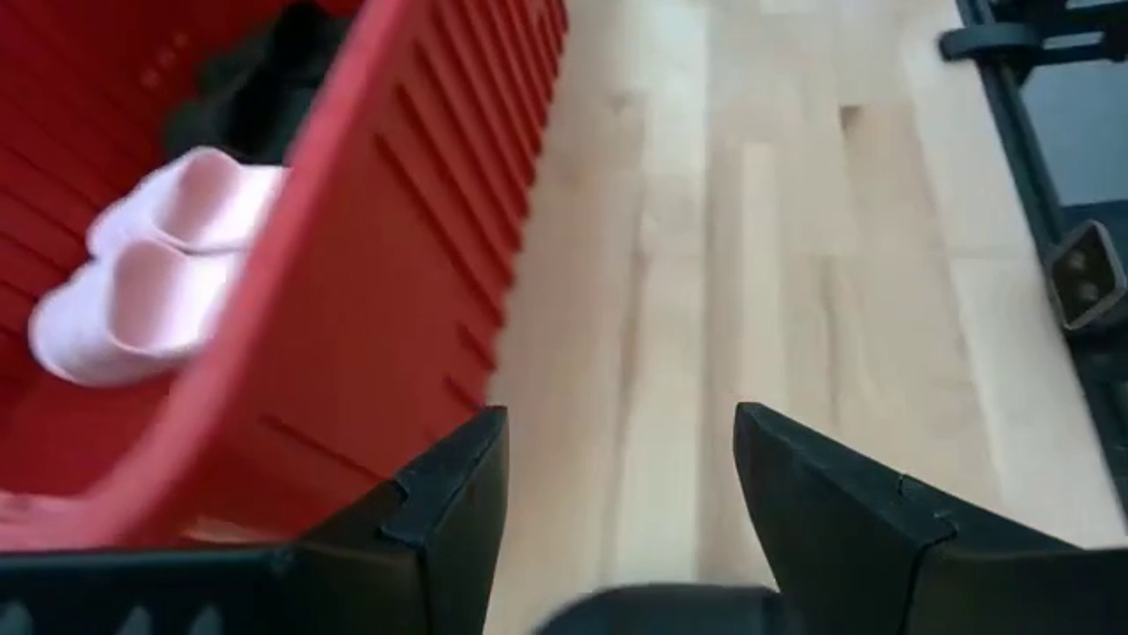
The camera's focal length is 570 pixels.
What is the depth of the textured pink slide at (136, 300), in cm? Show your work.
Physical size: about 9.2 cm
Opposite edges: (115, 258), (170, 368)
Size in pixels = sqrt((170 - 115)^2 + (368 - 258)^2) = 123 px
Depth = focal length * physical size / size in pixels = 570 * 9.2 / 123 = 42.6 cm
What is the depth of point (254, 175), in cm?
48.2
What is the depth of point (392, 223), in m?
0.248
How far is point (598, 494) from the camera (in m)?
0.315
